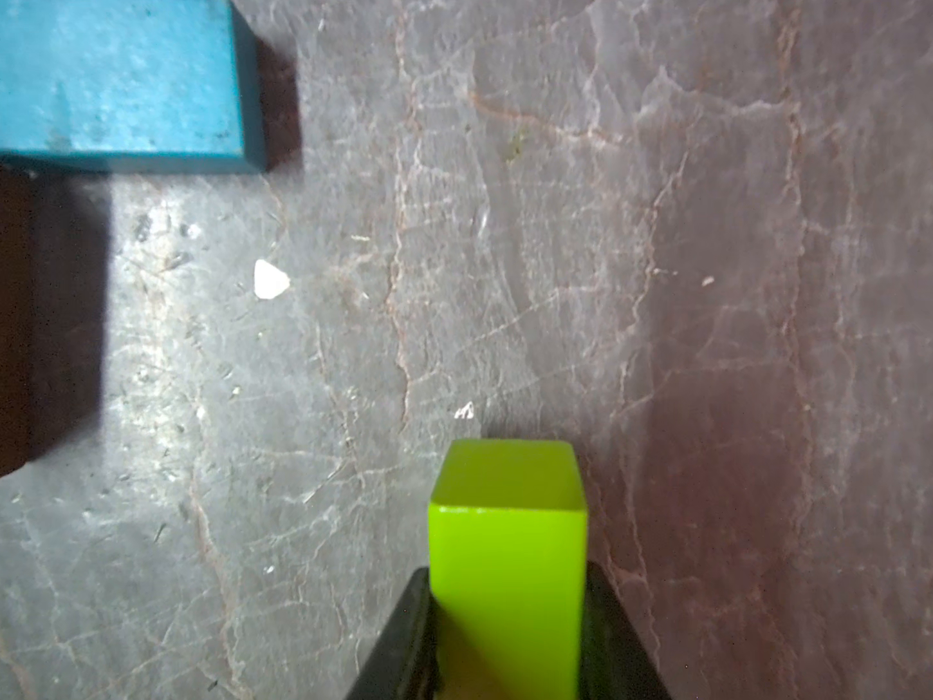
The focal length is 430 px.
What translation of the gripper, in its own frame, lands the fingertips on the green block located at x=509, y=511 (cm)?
Right: 0.2cm / up: 2.8cm / back: 0.4cm
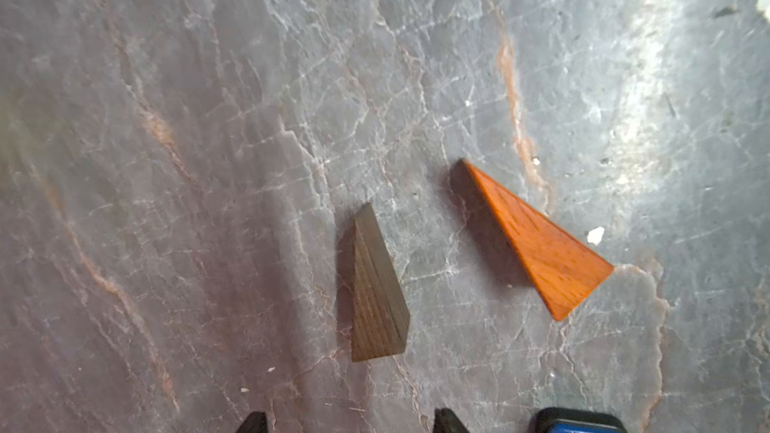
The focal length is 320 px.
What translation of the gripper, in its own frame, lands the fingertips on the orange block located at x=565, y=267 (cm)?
Right: 7.4cm / up: 3.3cm / forward: 3.2cm
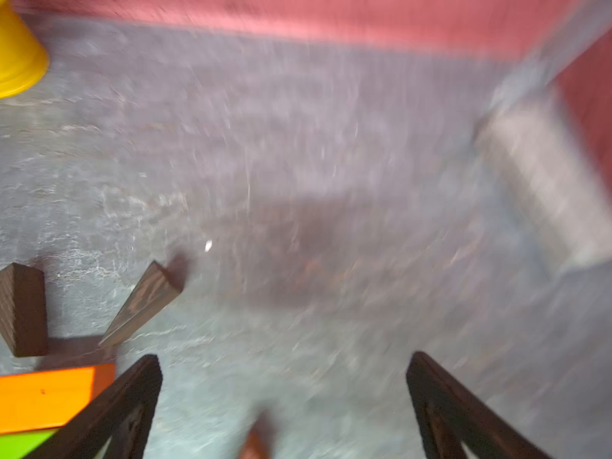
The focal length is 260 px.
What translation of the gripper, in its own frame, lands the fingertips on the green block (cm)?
Left: 16.0cm / down: 9.0cm / forward: 1.8cm
